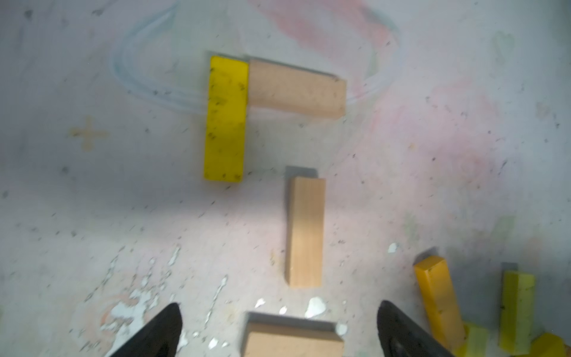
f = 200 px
is the tan block at (296,89) more right than the gripper fingers
(a) Yes (b) No
Answer: (a) Yes
Next target the yellow block at (225,119): what gripper-frame move gets the fingertips there?
(a) 4.3 cm left, 6.4 cm down, 10.2 cm forward (b) 4.3 cm right, 6.4 cm up, 10.2 cm forward (c) 4.3 cm left, 6.4 cm up, 10.2 cm forward (d) 4.3 cm right, 6.4 cm down, 10.2 cm forward
Answer: (c) 4.3 cm left, 6.4 cm up, 10.2 cm forward
How much farther forward along the gripper's pointing direction is the tan block at (296,89) than the fingertips?
(a) 12.8 cm (b) 20.3 cm
Answer: (a) 12.8 cm
